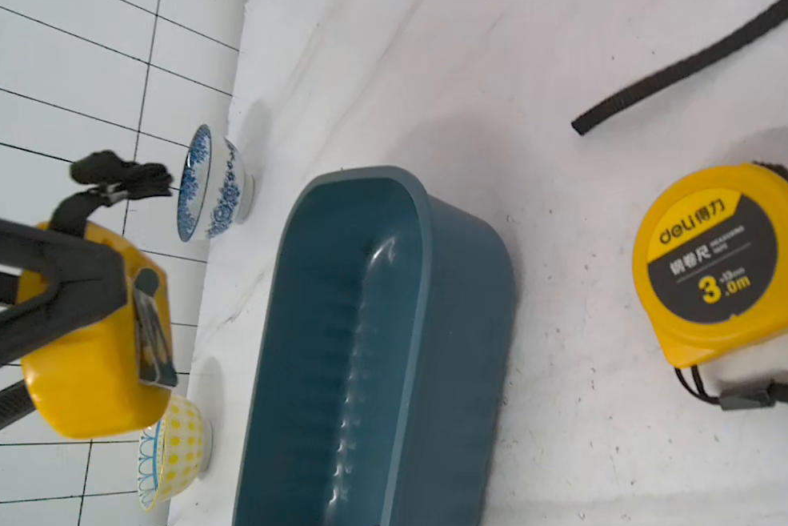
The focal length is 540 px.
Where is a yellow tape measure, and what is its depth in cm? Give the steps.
Location: (737, 263)
Endpoints: (698, 172), (765, 338)
Span in pixels = √((765 - 698)² + (338 - 172)²) = 179 px
Actual span ≈ 5.2 cm
Distance = focal length · actual span / span in pixels = 540 · 5.2 / 179 = 15.7 cm
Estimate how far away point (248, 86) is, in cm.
66.7
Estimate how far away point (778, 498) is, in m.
0.168
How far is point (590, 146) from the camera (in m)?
0.242
